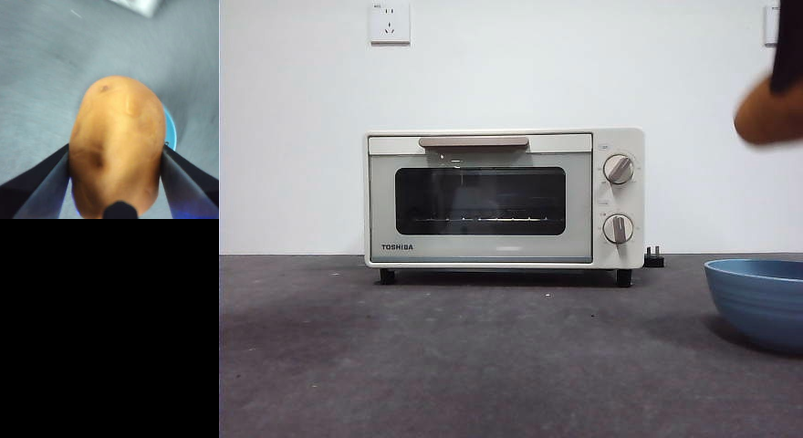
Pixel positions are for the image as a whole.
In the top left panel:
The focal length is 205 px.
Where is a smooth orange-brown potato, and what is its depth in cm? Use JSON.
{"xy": [118, 142], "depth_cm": 9.6}
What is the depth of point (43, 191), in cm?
8.5
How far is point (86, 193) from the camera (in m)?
0.097
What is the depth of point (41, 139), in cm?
31.7
